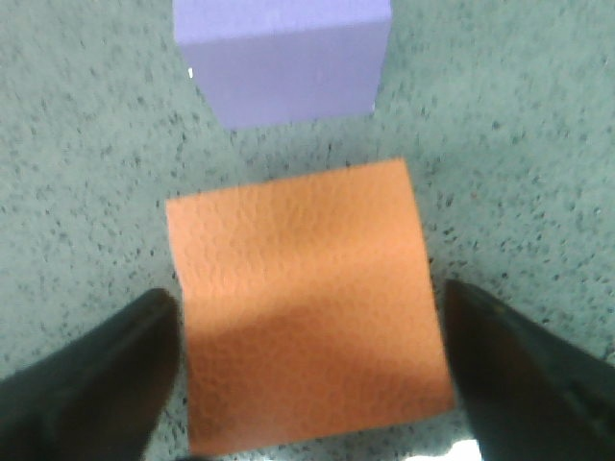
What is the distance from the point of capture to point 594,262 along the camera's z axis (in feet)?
0.56

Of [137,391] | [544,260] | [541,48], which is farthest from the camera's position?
[541,48]

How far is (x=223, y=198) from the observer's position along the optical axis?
118 mm

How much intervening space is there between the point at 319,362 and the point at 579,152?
13.6 cm

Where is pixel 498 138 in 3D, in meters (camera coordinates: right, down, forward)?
(0.073, -0.027, 0.183)

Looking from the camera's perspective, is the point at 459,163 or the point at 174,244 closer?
the point at 174,244

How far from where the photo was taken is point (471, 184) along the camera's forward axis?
0.18 m

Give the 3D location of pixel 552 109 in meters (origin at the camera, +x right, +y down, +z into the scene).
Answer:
(0.095, -0.039, 0.185)

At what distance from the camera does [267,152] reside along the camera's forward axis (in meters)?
0.19

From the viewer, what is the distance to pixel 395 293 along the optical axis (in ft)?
0.36

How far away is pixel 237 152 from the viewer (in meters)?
0.19

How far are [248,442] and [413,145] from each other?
0.403 ft

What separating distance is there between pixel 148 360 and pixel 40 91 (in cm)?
15.4

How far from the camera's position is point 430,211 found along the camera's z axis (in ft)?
0.58

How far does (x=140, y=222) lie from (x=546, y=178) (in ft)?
0.51

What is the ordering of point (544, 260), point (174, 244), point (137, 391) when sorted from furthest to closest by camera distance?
point (544, 260) > point (174, 244) > point (137, 391)

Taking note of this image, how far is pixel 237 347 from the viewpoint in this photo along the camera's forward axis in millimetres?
108

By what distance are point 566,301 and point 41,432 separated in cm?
16.3

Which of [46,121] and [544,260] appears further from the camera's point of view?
[46,121]

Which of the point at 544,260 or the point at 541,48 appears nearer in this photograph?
the point at 544,260

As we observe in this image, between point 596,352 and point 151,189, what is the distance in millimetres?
170

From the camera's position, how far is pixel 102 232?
181 millimetres

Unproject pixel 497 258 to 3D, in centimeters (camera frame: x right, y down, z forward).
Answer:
(6.8, 1.8, 17.1)
